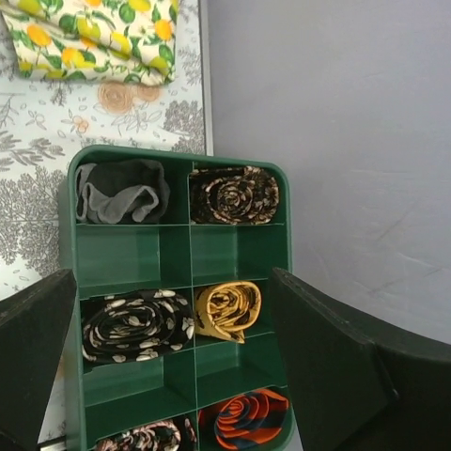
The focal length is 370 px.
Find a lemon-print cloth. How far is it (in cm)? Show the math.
Position in the image: (70, 39)
Edges: (14, 42), (174, 42)
Span in the image = 174 - 14 = 160 px
True span: about 16.1 cm
Depth = focal length * true span / span in the image = 370 * 16.1 / 160 = 37.2 cm
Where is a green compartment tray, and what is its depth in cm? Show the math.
Position in the image: (180, 256)
Edges: (171, 152), (180, 413)
Span in the image = sqrt((180 - 171)^2 + (413 - 152)^2) = 261 px
True span: about 24.5 cm
Depth = focal length * true span / span in the image = 370 * 24.5 / 261 = 34.7 cm
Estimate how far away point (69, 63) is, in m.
0.35
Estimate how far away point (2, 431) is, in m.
0.09
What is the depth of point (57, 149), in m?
0.36
